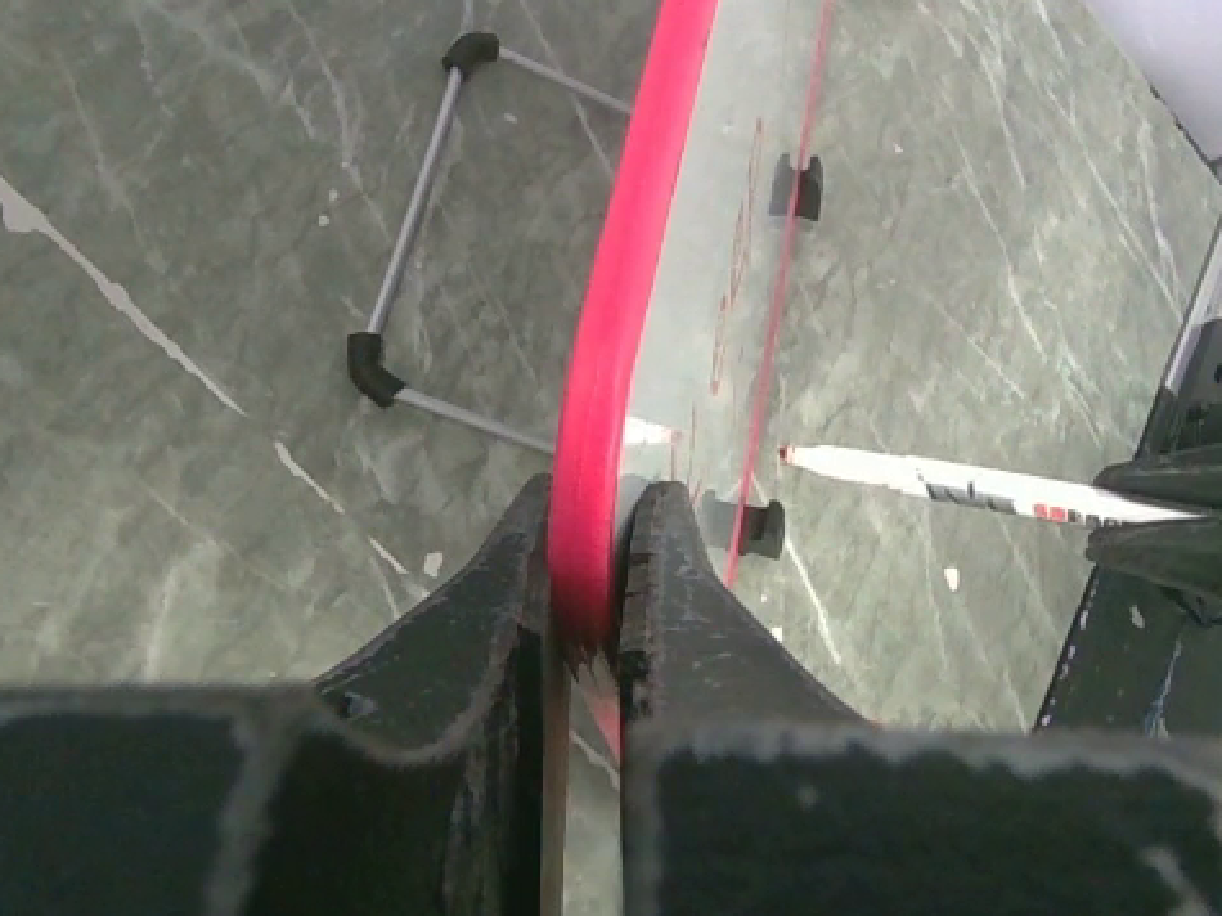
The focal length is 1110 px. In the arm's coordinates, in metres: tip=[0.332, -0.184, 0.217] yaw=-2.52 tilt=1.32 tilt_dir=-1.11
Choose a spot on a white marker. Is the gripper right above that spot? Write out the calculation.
White marker: at (1061, 503)
Spot straight below the gripper: (236, 662)
Offset right in the picture ~ 0.150 m
Offset up in the picture ~ 0.032 m
Picture right, in the arm's axes = (cos(yaw), sin(yaw)) = (cos(-2.52), sin(-2.52)) = (-0.813, -0.582)
Picture up, in the arm's axes = (-sin(yaw), cos(yaw)) = (0.582, -0.813)
Move = offset right * picture right + offset up * picture up = 0.150 * (-0.813, -0.582) + 0.032 * (0.582, -0.813) = (-0.103, -0.113) m
Goal = tip + move = (0.332, -0.184) + (-0.103, -0.113) = (0.229, -0.297) m
Length of the move = sqrt((-0.103)**2 + (-0.113)**2) = 0.153 m
Lined up (within 0.02 m)? 0.153 >= 0.02, so no
